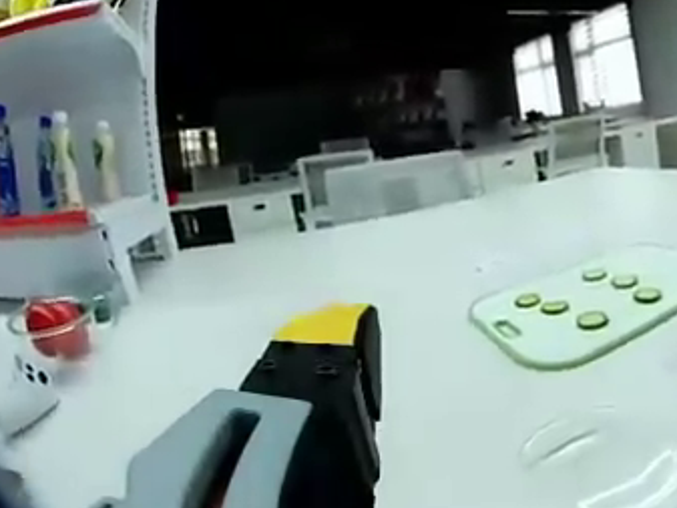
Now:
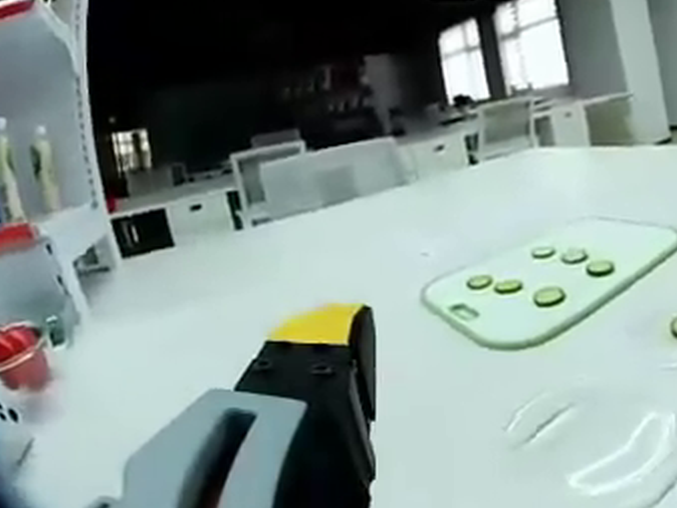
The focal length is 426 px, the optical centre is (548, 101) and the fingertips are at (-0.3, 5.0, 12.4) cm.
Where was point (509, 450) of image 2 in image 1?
[525, 468]
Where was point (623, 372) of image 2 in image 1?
[653, 402]
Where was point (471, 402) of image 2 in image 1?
[498, 417]
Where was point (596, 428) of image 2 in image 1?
[618, 455]
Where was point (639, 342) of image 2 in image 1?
[674, 374]
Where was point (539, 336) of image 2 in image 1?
[577, 358]
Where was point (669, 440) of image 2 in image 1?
out of view
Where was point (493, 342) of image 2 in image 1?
[531, 361]
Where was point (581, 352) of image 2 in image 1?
[615, 377]
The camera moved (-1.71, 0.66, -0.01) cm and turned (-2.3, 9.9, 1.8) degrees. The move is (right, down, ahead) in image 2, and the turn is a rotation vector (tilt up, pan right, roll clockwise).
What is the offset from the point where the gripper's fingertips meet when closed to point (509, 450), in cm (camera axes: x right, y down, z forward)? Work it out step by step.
Match in image 1: (525, 468)
Lens distortion: too large to triangulate
Estimated depth ≈ 19.5 cm
Right of the camera ≈ -2.4 cm
Down from the camera ≈ 21.4 cm
Offset = (right, down, depth) - fingertips = (-2.4, 21.4, 19.5) - (-0.3, 5.0, 12.4) = (-2.1, 16.4, 7.1) cm
Between the fingers? no
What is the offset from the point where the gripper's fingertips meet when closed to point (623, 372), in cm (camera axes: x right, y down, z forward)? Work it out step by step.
Match in image 1: (653, 402)
Lens distortion: too large to triangulate
Estimated depth ≈ 26.1 cm
Right of the camera ≈ 5.5 cm
Down from the camera ≈ 19.7 cm
Offset = (right, down, depth) - fingertips = (5.5, 19.7, 26.1) - (-0.3, 5.0, 12.4) = (5.8, 14.7, 13.7) cm
Between the fingers? no
